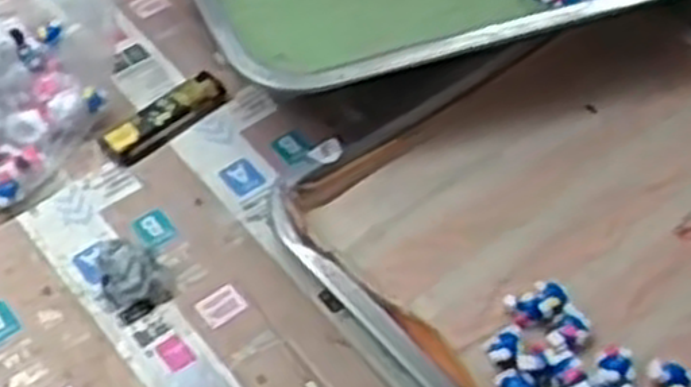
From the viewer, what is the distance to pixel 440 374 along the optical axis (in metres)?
0.506

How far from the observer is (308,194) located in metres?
0.556

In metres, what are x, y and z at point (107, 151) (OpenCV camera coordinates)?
(-0.128, -0.022, 0.563)

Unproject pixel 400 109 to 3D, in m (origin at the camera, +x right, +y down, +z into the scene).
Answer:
(0.029, -0.047, 0.602)

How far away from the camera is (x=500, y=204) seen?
23.19 inches

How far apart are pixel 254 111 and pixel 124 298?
0.141 meters

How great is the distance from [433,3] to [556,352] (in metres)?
0.225

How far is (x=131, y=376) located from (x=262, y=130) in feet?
0.537

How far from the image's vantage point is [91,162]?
561mm

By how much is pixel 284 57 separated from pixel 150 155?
0.316 feet

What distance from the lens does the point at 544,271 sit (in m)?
0.570

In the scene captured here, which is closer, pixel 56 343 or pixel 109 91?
pixel 56 343

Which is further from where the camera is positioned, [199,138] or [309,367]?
[199,138]

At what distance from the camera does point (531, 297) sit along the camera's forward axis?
54.5 centimetres

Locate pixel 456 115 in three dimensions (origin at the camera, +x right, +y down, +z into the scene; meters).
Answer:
(0.060, -0.044, 0.607)

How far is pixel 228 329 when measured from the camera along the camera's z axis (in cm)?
52.5

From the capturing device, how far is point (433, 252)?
1.840ft

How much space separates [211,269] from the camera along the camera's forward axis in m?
0.545

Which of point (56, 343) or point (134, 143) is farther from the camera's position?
point (134, 143)

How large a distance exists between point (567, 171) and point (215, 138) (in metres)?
0.188

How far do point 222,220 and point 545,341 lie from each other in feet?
0.548
